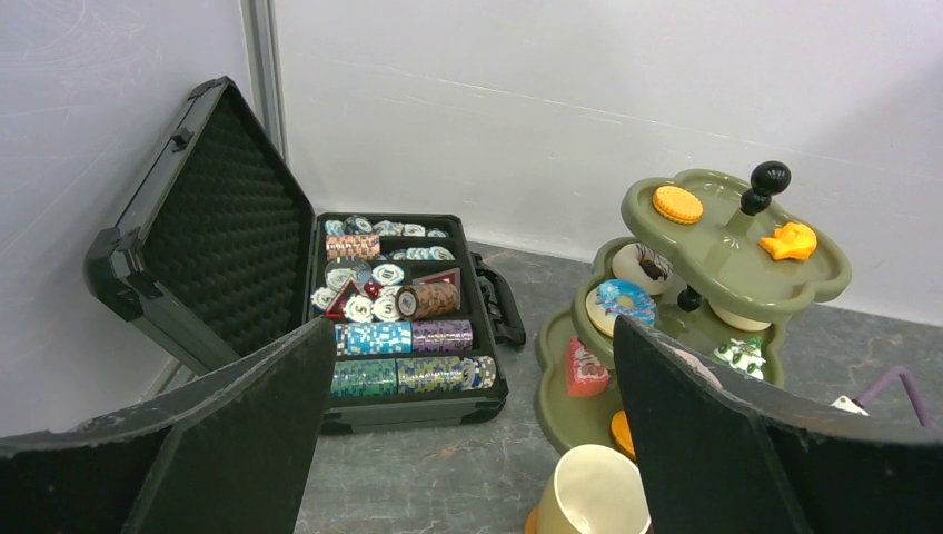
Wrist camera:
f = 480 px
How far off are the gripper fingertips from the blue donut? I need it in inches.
about 14.1 in
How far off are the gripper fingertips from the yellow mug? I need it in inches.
about 13.0 in
